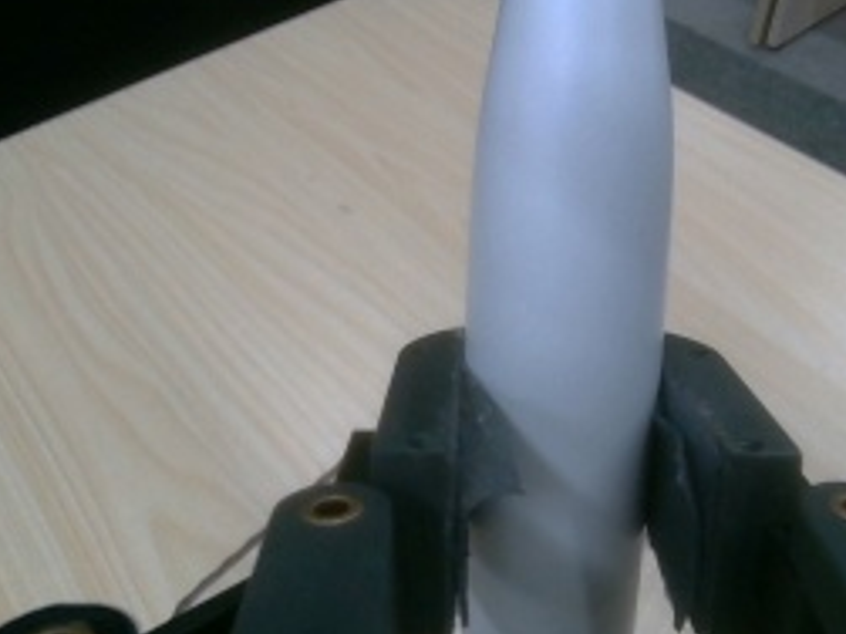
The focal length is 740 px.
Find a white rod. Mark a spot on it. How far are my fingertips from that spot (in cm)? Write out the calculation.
Where the fingertips would meet: pixel (542, 383), depth ~ 11.2 cm
White rod: pixel (578, 126), depth ~ 7.9 cm
Forward = object depth - fingertip depth = 7.9 - 11.2 = -3.3 cm
Right of the fingertips ~ 0.1 cm
Down from the fingertips ~ -2.9 cm
Distance = sqrt(forward**2 + right**2 + down**2) = sqrt((-3.3)**2 + 0.1**2 + (-2.9)**2) = 4.4 cm
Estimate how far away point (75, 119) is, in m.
0.430
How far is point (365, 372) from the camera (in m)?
0.308
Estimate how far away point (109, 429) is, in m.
0.295
